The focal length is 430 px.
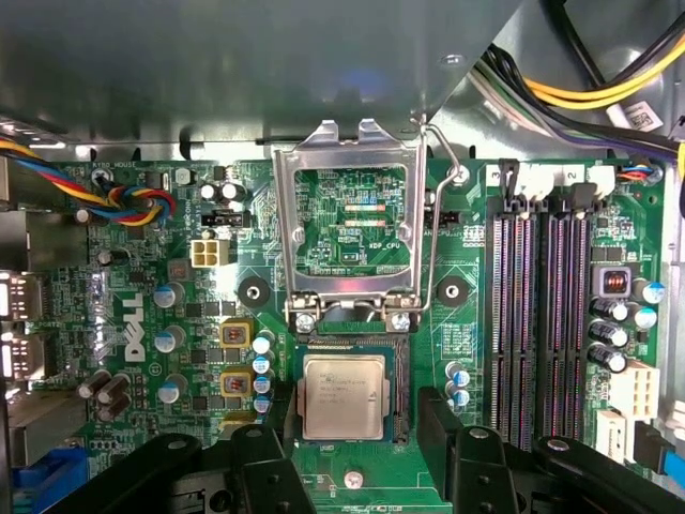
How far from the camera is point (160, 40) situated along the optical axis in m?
0.079

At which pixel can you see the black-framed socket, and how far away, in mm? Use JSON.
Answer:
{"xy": [399, 397], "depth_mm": 161}

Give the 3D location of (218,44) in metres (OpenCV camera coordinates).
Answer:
(-0.024, -0.043, 0.082)

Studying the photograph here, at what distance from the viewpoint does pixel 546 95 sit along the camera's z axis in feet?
0.448

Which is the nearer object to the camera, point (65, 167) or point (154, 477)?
point (154, 477)

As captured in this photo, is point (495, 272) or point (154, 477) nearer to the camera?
point (154, 477)

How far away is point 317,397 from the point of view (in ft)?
0.510

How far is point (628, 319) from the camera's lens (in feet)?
0.514

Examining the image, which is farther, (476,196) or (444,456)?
(476,196)

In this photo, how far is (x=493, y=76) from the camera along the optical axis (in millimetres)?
139

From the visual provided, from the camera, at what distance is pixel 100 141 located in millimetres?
160

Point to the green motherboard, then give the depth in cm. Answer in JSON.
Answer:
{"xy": [462, 321], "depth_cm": 16.1}

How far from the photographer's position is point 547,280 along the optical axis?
15.5 cm

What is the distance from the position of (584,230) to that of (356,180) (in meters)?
0.085

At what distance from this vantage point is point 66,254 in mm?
148

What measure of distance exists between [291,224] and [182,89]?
0.052 metres

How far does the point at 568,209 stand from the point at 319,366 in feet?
0.335

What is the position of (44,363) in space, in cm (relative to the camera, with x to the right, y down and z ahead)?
(-11.1, 3.7, 15.7)

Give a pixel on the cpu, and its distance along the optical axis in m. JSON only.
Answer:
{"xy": [344, 395], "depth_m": 0.156}

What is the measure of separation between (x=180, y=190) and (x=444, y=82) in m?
0.102
